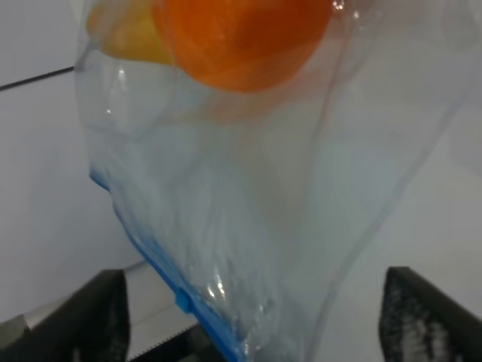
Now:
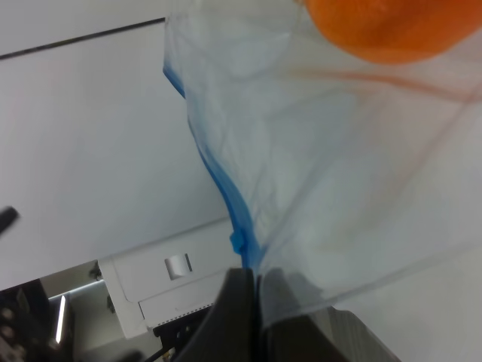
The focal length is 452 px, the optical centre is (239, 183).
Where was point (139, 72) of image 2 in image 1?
[49, 122]
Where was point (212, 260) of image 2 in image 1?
[144, 302]
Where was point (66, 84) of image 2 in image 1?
out of view
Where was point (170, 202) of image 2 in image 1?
[92, 248]
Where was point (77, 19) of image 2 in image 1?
out of view
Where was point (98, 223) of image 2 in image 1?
[16, 278]
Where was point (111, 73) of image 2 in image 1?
[20, 125]
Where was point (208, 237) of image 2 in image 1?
[138, 279]
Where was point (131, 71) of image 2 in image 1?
[40, 122]
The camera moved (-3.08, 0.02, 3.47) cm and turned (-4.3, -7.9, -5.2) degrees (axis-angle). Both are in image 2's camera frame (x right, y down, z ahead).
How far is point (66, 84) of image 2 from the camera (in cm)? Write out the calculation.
Same point in image 1: out of view, so can't triangulate
Estimated depth ≈ 70.8 cm
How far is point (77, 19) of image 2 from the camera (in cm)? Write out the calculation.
Same point in image 1: out of view, so can't triangulate
Estimated depth ≈ 68.7 cm
